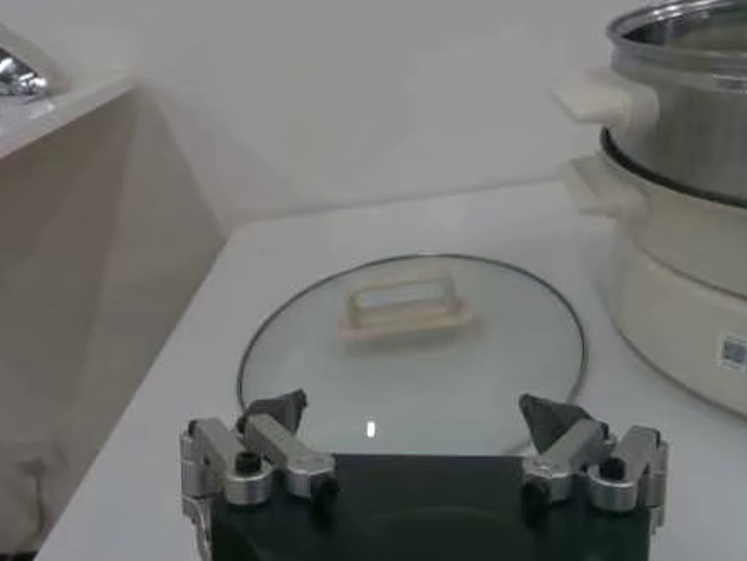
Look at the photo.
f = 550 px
Q: The handle at pixel (x=601, y=195) — how wide is it in reality? (in centimeters) Round it. Return JSON.
A: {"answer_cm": 3}
Q: Depth to the handle at pixel (x=601, y=195), please. (in centimeters) Round it. Return JSON.
A: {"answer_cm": 35}
